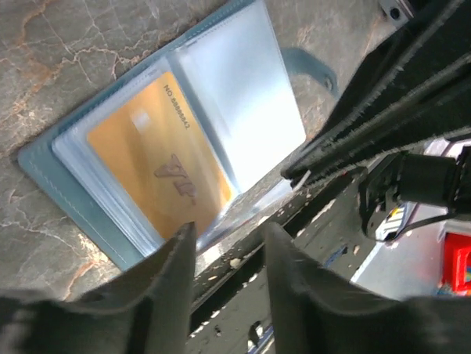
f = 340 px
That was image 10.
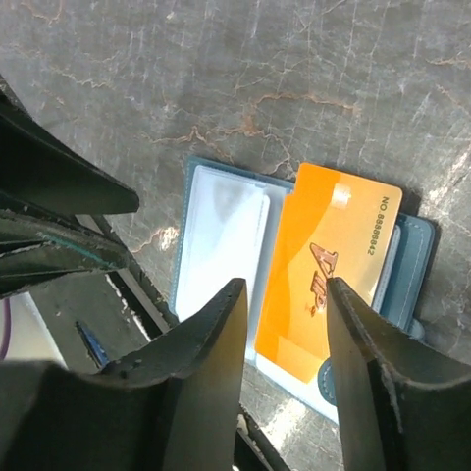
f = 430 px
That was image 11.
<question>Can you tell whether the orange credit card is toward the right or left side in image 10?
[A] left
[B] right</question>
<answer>[A] left</answer>
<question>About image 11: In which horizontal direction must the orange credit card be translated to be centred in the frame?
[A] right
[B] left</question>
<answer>[B] left</answer>
